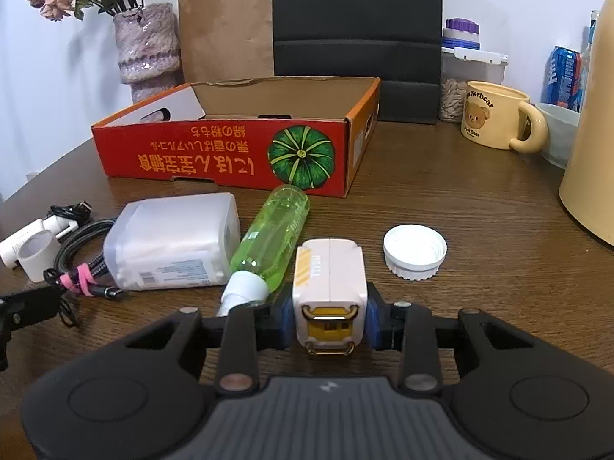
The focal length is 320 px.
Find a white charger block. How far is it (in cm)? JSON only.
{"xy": [329, 274], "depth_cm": 13.2}
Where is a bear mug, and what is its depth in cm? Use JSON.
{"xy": [496, 116], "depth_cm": 36.2}
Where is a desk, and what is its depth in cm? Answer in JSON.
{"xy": [477, 206], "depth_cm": 26.5}
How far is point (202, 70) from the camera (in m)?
0.517
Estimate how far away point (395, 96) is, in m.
0.450
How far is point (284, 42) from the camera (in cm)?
43.1
